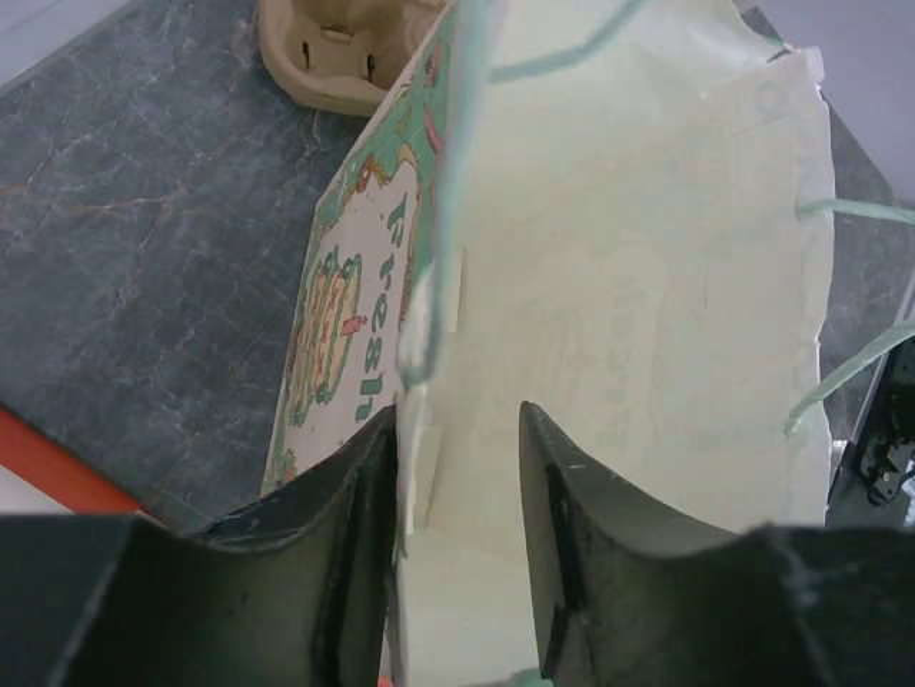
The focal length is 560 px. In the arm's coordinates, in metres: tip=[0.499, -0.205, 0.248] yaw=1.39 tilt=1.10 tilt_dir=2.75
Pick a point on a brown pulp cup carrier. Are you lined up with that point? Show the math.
Brown pulp cup carrier: pixel (335, 53)
Spot straight below the gripper: (326, 436)
Gap right in the image ≈ -0.009 m
Gap up in the image ≈ 0.261 m
Image right, in the arm's axes = (cos(yaw), sin(yaw)) = (cos(1.39), sin(1.39)) = (0.180, 0.984)
Image up, in the arm's axes = (-sin(yaw), cos(yaw)) = (-0.984, 0.180)
Move = gap right · image right + gap up · image up = -0.009 · (0.180, 0.984) + 0.261 · (-0.984, 0.180) = (-0.258, 0.038) m
Target = tip + move = (0.499, -0.205) + (-0.258, 0.038) = (0.241, -0.167) m
Length of the move = √((-0.258)² + 0.038²) = 0.261 m
Lined up (within 0.02 m)? 0.261 ≥ 0.02, so no
